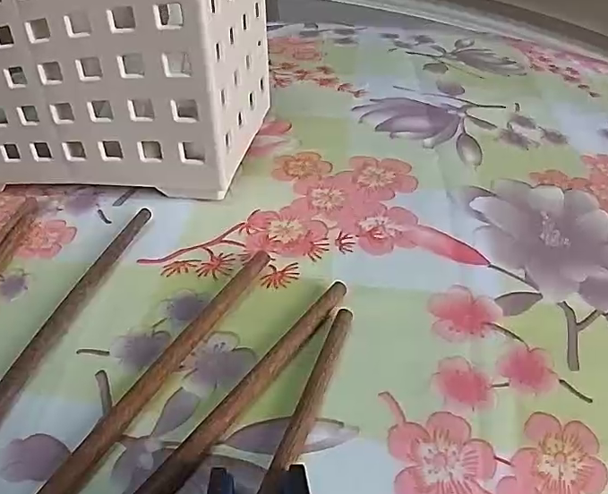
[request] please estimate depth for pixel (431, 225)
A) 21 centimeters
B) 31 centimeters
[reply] A
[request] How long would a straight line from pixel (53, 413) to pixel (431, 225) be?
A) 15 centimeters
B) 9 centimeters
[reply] A
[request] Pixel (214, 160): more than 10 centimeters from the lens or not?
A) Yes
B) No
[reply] A
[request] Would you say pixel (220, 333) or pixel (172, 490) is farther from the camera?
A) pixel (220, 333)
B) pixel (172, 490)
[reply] A
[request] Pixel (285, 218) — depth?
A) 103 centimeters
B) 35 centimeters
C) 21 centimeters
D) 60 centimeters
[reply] C
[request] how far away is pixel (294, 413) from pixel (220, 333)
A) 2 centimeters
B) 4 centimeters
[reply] B
